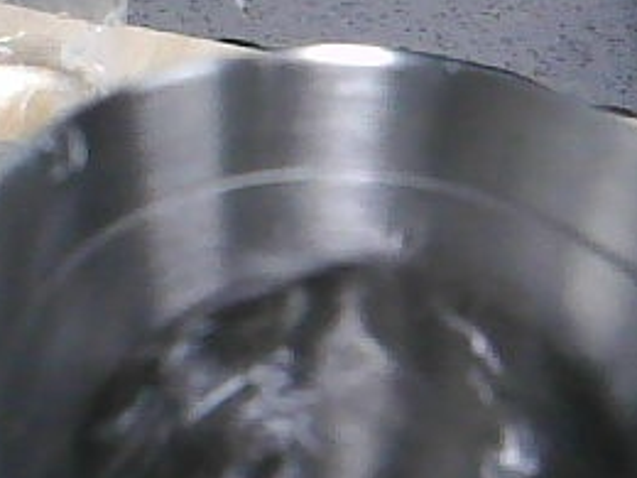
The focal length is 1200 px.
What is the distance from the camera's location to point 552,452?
3.89 inches

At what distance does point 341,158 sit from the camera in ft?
0.306

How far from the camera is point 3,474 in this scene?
0.081 meters

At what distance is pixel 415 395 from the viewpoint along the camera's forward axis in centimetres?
9.9

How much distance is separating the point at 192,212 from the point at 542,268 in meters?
0.027

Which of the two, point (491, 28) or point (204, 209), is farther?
point (491, 28)

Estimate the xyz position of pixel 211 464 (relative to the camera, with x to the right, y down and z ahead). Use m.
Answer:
(-0.008, 0.018, 0.099)

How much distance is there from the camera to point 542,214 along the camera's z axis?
9.3 centimetres

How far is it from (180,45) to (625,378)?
0.736 feet

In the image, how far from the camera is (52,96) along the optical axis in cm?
24.6

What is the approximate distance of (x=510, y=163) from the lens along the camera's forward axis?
0.304 ft

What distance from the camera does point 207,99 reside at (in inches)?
3.55

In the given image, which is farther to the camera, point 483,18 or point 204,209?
point 483,18

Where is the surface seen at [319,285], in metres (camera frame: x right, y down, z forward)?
(0.000, 0.004, 0.097)

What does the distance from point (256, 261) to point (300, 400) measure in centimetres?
1.1

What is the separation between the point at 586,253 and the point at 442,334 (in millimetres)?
13

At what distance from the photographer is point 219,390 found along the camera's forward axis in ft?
0.320

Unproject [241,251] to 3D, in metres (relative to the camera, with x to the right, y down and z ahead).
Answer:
(-0.006, 0.001, 0.094)

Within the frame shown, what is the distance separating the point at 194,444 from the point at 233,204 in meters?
0.020

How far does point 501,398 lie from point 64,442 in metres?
0.037
